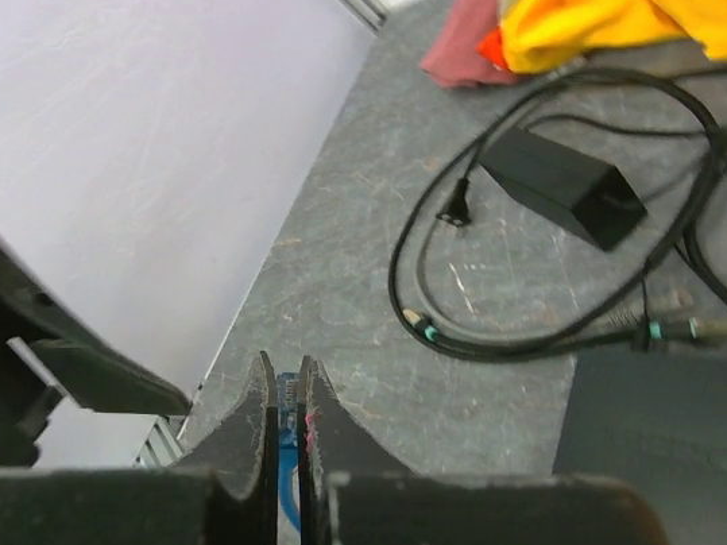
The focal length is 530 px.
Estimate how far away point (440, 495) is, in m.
0.033
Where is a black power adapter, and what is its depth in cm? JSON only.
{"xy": [565, 186], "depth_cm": 33.4}
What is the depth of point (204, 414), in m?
0.714
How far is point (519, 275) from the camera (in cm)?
40.6
